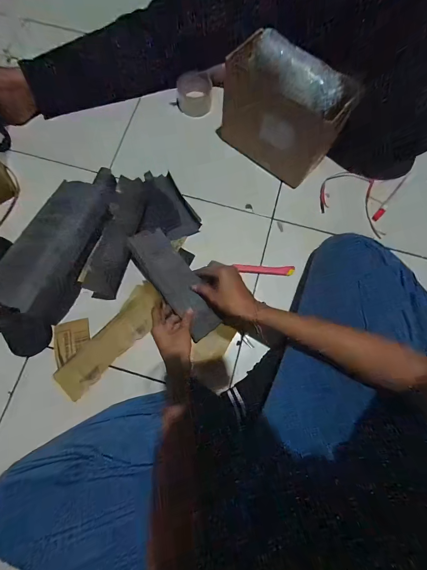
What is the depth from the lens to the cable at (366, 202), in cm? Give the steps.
Edges: (321, 184), (404, 183)
Real size across the line of sight ≈ 18.8 cm
Size in the image = √((404 - 321)² + (184 - 183)²) = 83 px
Focal length ≈ 260 px
Distance from the camera = focal length · real size / size in the image = 260 · 18.8 / 83 = 58.9 cm
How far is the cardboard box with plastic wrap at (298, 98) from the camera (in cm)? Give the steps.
Edges: (226, 57), (342, 128)
Real size across the line of sight ≈ 27.6 cm
Size in the image = √((342 - 226)² + (128 - 57)²) = 136 px
Distance from the camera = focal length · real size / size in the image = 260 · 27.6 / 136 = 52.8 cm
